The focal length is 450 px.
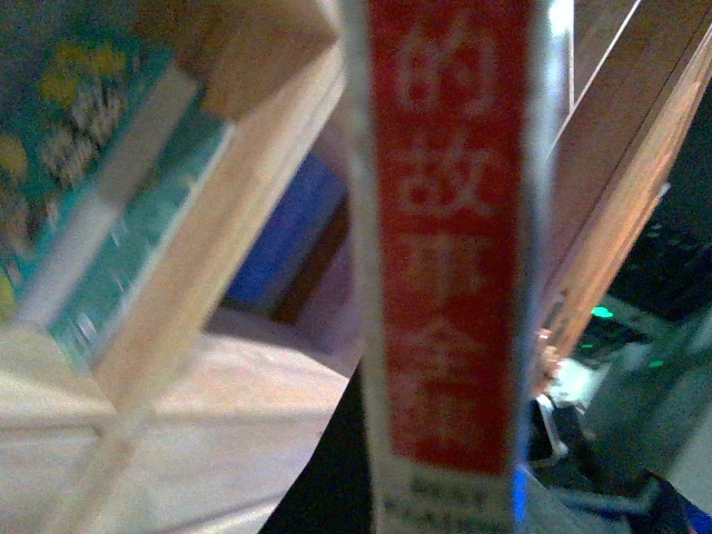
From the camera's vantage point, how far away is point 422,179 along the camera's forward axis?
0.149ft

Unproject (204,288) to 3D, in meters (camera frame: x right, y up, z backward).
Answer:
(-0.112, -0.011, -0.328)

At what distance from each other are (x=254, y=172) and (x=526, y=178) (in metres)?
0.304

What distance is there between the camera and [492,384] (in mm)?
50

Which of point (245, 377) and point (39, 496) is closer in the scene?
point (39, 496)

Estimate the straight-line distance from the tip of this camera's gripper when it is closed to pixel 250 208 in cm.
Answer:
25.0

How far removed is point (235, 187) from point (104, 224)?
116mm

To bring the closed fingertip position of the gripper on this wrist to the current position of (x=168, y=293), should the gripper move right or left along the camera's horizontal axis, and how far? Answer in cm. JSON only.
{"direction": "left", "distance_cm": 15.0}

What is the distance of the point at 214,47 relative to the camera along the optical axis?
1.173ft

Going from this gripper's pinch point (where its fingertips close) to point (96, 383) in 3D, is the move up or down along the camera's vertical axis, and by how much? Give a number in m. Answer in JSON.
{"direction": "down", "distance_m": 0.059}

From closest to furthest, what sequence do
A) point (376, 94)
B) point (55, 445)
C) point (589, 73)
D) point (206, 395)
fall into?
point (376, 94), point (55, 445), point (206, 395), point (589, 73)

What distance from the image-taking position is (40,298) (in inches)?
13.57

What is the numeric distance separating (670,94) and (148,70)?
824mm

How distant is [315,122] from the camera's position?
0.326m

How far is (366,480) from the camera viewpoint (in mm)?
63

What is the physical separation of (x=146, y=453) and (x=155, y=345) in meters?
0.101

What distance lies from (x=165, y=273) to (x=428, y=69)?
33.3 cm

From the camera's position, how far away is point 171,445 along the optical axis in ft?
1.243

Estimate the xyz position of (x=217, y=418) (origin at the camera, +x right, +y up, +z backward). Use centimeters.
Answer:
(-12.9, -13.6, -41.2)

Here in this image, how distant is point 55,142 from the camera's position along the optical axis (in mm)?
370

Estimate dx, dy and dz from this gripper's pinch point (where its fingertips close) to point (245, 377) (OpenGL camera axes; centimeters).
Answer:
(-13.6, -9.9, -41.1)

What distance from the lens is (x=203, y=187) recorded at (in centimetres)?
34.0

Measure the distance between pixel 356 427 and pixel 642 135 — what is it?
885mm

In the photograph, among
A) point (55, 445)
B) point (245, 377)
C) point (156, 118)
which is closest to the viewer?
point (55, 445)

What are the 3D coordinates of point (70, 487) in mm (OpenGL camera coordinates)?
(-205, -154, -316)

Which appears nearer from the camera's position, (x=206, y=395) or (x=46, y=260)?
(x=46, y=260)

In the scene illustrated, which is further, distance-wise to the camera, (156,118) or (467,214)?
(156,118)
